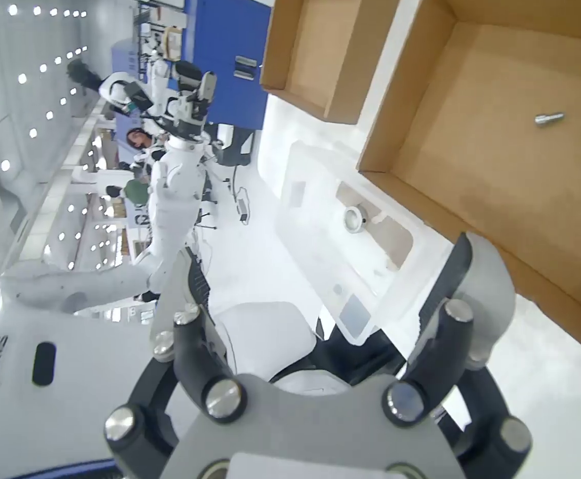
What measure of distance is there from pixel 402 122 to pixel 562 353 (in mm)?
316

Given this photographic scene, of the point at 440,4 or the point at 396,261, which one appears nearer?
the point at 440,4

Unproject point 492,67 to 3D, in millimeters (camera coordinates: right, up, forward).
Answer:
(221, 189, 234)

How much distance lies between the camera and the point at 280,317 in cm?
58.0

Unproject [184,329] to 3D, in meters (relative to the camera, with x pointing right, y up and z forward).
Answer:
(-0.034, -0.029, 0.082)

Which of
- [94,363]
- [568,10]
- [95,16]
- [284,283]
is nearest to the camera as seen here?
[568,10]

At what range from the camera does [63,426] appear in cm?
30.9

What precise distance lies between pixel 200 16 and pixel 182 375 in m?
1.605

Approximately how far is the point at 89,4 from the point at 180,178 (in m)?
6.566

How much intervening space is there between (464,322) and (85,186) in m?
6.023

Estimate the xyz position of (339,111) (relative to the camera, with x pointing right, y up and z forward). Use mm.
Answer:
(86, 213, 392)

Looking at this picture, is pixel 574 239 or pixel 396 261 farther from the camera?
pixel 396 261

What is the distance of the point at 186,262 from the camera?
0.108 meters

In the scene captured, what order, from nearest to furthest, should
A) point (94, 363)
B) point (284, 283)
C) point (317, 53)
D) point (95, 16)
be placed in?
point (94, 363)
point (317, 53)
point (284, 283)
point (95, 16)

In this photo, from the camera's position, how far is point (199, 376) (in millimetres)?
70

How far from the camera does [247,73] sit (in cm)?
136.8

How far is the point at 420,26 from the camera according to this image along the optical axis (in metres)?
0.244

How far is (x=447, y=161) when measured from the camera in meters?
0.286

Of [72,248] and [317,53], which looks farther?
[72,248]

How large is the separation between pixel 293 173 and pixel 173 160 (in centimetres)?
28.8

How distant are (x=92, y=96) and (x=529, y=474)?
7.296 metres

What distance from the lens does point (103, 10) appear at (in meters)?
4.306

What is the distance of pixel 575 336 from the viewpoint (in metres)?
0.159
